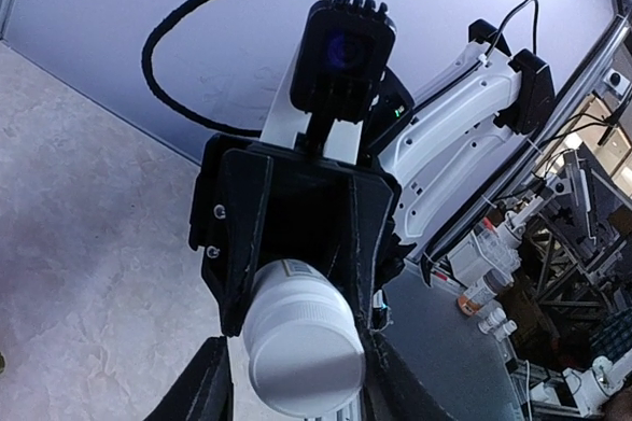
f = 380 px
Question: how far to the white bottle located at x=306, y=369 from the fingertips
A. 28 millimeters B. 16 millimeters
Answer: B. 16 millimeters

